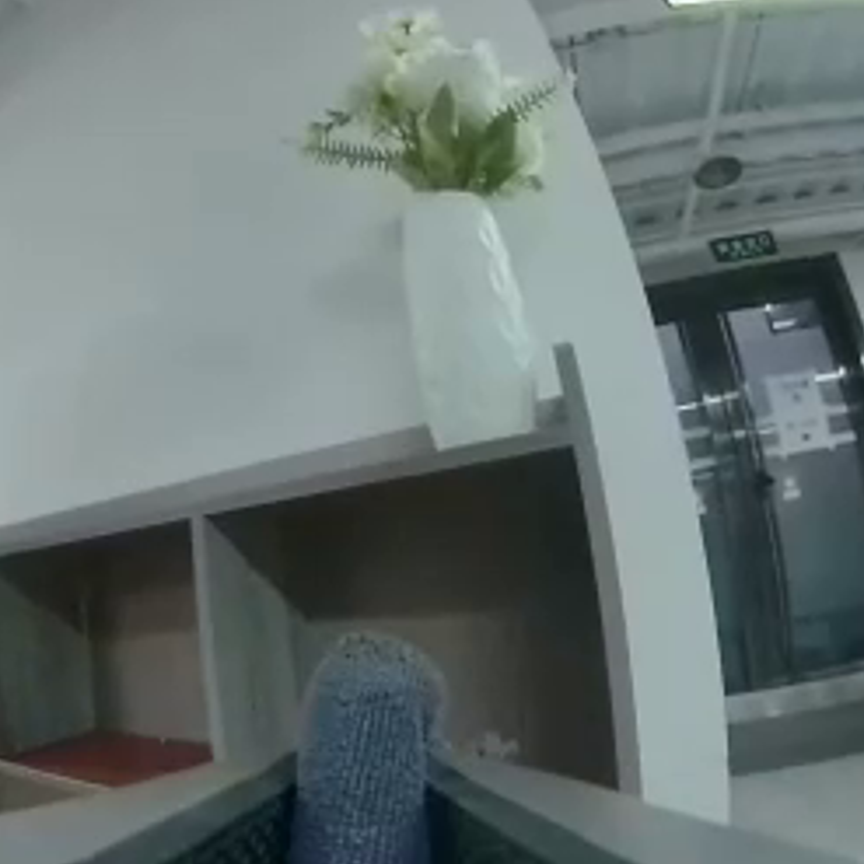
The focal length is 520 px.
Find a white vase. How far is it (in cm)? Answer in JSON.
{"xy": [470, 313], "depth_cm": 29.5}
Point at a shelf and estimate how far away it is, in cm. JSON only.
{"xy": [292, 603], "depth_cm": 43.1}
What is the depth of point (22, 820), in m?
0.07
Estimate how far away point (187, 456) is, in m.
0.52
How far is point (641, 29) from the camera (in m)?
1.27
